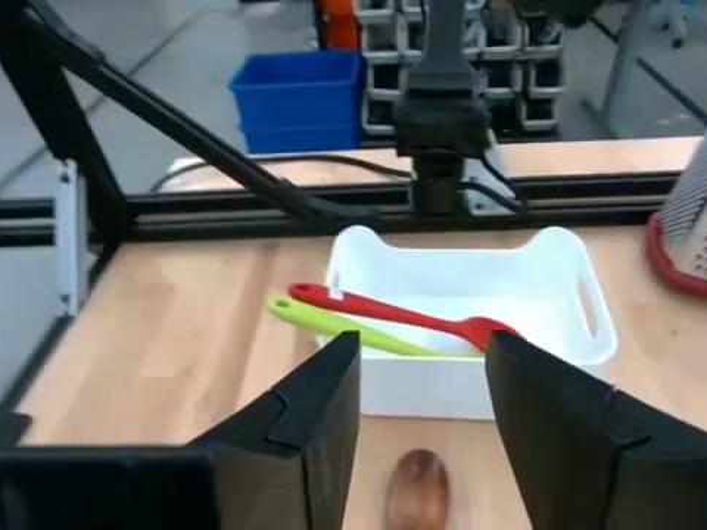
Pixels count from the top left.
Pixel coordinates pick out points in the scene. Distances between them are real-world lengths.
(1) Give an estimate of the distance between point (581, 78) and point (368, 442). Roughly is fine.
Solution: Approx. 280 cm
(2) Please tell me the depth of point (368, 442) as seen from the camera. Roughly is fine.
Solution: Approx. 35 cm
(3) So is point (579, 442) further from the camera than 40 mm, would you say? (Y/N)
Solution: Y
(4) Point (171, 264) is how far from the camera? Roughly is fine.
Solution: Approx. 52 cm
